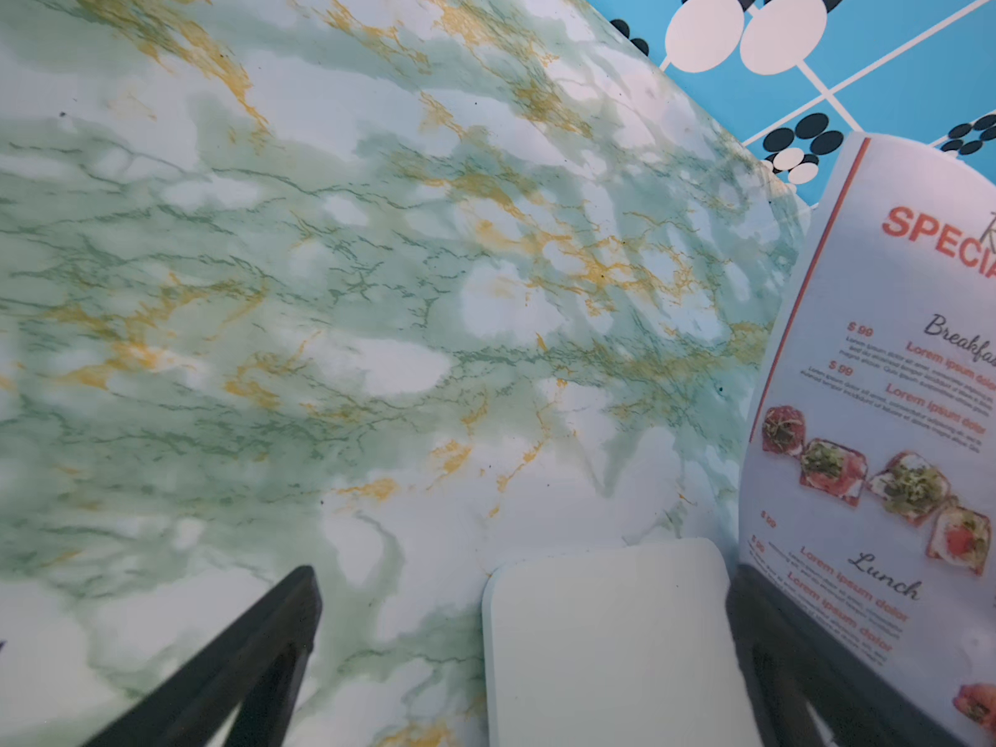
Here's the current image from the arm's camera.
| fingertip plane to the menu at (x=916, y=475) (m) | 0.072 |
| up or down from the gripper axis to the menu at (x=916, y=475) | down |
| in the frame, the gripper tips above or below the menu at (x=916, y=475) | below |
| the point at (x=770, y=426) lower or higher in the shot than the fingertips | higher |
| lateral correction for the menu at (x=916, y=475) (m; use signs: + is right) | 0.169 |
